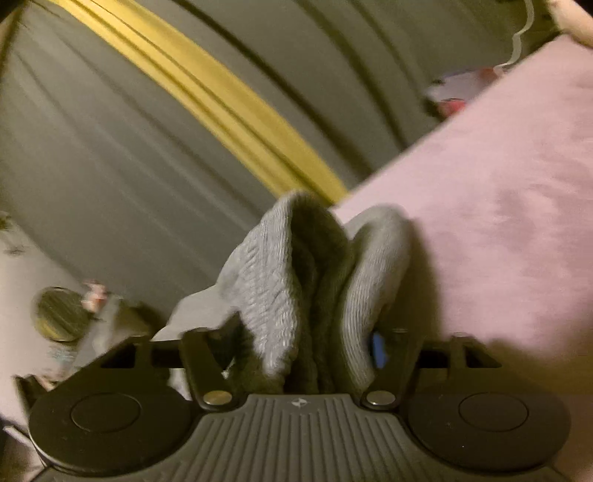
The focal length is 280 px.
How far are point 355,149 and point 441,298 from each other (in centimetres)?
90.7

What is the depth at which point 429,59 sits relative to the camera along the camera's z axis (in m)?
0.730

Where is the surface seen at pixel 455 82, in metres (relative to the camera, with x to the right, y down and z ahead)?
(0.540, -0.597, 0.716)

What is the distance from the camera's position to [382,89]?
0.827 metres

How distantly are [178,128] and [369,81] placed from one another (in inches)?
29.19

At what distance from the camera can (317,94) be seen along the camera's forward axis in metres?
0.846

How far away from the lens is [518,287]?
0.386ft

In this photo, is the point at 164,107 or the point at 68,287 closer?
the point at 164,107

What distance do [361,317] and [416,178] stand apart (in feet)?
0.703

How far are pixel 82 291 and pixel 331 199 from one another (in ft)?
6.328

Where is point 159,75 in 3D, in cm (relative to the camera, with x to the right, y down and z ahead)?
(-54.5, -67.4, 77.7)

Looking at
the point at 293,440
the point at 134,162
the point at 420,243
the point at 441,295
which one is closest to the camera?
the point at 293,440

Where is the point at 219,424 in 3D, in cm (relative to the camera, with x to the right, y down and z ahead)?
(-1.7, 3.6, 4.7)

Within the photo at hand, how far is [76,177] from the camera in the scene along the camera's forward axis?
1015 millimetres

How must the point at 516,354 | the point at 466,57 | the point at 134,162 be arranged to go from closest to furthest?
the point at 516,354, the point at 466,57, the point at 134,162

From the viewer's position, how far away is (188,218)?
45.62 inches

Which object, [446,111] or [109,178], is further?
[109,178]

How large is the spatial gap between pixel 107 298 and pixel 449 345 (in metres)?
2.028

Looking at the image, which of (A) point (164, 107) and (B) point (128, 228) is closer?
(A) point (164, 107)

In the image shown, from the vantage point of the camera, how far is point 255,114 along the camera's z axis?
895 millimetres

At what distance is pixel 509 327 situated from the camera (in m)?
0.110

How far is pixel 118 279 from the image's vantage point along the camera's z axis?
1.440 m

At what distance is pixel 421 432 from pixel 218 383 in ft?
0.162
